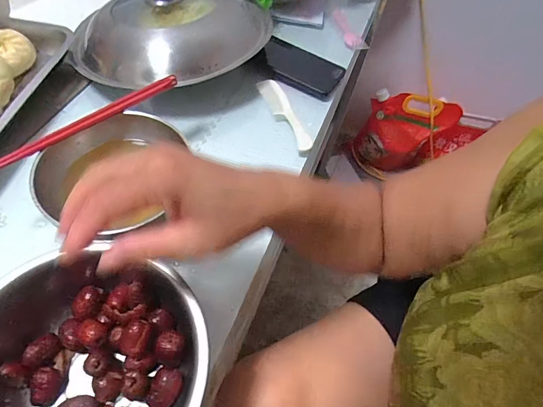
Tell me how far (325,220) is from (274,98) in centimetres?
29.8

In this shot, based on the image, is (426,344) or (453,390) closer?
(453,390)

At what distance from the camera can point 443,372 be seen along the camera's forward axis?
254mm

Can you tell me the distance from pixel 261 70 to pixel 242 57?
2.21 inches

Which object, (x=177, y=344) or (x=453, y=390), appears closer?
(x=453, y=390)

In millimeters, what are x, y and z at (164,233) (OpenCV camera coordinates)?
(-65, 18, 207)

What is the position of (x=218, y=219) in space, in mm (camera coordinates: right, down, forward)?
(-33, 10, 211)

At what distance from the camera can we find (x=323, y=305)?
2.911 feet

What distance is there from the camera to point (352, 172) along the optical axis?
3.829ft

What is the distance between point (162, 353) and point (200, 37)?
395mm

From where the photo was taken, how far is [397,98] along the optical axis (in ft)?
3.001

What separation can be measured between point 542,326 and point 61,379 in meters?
0.356

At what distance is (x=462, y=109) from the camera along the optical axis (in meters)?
0.949

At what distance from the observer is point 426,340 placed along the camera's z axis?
27.6 cm

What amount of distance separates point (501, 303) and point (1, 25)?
0.710 meters

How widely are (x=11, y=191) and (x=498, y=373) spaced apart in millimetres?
488

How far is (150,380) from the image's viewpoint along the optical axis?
0.920 ft

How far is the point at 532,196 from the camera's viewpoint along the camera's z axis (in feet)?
0.702

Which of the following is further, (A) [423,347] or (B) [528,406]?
(A) [423,347]

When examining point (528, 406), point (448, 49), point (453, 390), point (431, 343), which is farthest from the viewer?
point (448, 49)

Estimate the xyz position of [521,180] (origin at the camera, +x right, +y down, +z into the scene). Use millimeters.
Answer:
(154, -14, 225)

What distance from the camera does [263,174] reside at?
0.805 ft

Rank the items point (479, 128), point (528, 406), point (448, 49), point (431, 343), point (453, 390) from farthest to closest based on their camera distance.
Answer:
point (479, 128)
point (448, 49)
point (431, 343)
point (453, 390)
point (528, 406)
